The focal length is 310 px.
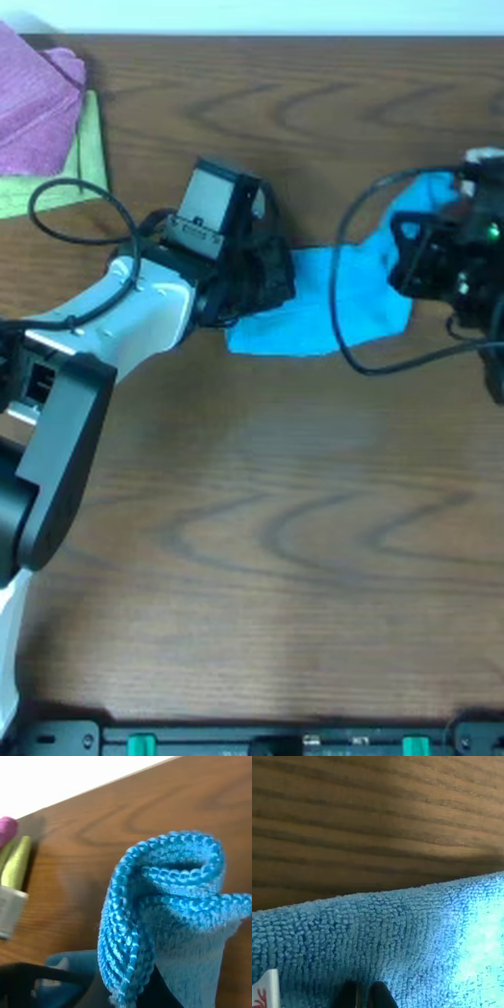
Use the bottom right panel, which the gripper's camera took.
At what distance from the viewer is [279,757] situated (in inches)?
3.36

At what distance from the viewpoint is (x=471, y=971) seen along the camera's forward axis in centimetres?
11.9

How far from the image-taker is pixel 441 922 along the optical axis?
108mm

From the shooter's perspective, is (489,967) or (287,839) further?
(489,967)

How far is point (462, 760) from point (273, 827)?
0.263ft

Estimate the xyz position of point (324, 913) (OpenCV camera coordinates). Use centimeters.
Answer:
(-1.5, 0.9, 8.5)

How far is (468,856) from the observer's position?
0.131 metres

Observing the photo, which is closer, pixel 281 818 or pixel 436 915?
pixel 281 818

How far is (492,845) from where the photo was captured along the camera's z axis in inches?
5.45

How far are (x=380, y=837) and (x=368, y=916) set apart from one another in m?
0.029

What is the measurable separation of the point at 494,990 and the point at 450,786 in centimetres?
8.3

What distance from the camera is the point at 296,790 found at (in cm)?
8.8

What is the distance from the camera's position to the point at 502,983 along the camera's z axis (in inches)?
5.05

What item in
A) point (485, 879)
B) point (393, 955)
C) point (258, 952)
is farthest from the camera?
point (485, 879)

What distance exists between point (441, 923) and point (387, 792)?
0.157 feet

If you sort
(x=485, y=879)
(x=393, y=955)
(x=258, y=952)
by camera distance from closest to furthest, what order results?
(x=258, y=952) < (x=393, y=955) < (x=485, y=879)

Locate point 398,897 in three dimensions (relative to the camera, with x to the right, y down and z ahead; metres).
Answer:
(0.006, 0.005, 0.101)

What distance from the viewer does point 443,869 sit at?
0.123m

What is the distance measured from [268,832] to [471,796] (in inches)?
3.31

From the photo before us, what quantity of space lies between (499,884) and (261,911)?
8.7 centimetres

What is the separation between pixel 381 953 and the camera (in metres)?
0.096

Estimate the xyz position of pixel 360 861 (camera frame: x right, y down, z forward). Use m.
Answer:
(-0.006, -0.007, 0.102)

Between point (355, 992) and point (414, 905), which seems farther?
point (414, 905)
